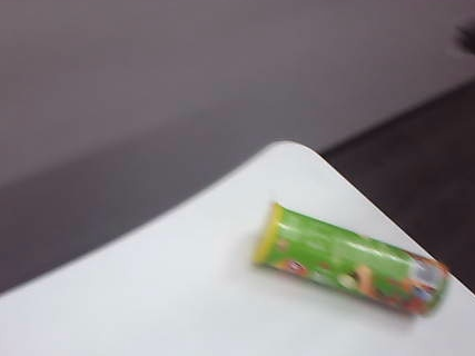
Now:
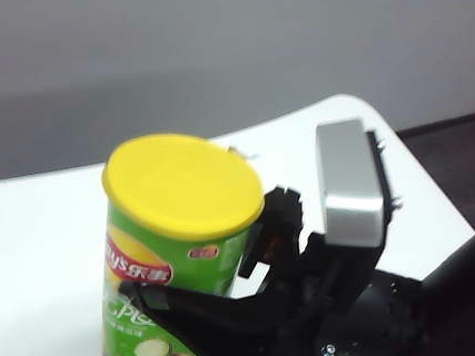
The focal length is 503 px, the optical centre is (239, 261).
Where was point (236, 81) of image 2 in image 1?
[187, 129]
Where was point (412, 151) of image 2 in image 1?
[378, 148]
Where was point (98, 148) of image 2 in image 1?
[67, 220]
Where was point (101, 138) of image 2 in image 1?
[68, 211]
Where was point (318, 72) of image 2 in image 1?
[266, 101]
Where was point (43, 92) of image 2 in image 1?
[2, 186]
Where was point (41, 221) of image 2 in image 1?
[2, 345]
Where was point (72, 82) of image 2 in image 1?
[27, 170]
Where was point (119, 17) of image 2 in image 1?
[58, 104]
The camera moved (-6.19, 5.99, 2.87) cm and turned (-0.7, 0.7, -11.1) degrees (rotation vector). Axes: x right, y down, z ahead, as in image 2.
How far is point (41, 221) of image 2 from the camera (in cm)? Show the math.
In image 1: (2, 345)
Lens distortion: small
Without the rotation = (2, 345) rotated by (0.7, -0.7, 11.1) degrees = (-16, 291)
Disparity in y = 291 − 221 = 70 px
Pixels from centre = 291 − 261 = 30 px
Depth = (focal length × move down − pixels from centre × move ahead) ÷ disparity = (503 × 5.99 − 30 × 2.87) ÷ 70 = (3012.97 − 86.1) ÷ 70 = 2926.87 ÷ 70 = 41.8 cm
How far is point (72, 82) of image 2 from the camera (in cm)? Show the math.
In image 1: (27, 170)
Lens distortion: small
Without the rotation = (27, 170) rotated by (0.7, -0.7, 11.1) degrees = (41, 123)
Disparity in y = 123 − 82 = 41 px
Pixels from centre = 123 − 261 = -138 px
Depth = (focal length × move down − pixels from centre × move ahead) ÷ disparity = (503 × 5.99 − (-138) × 2.87) ÷ 41 = (3012.97 − (-396.06)) ÷ 41 = 3409.03 ÷ 41 = 83.1 cm
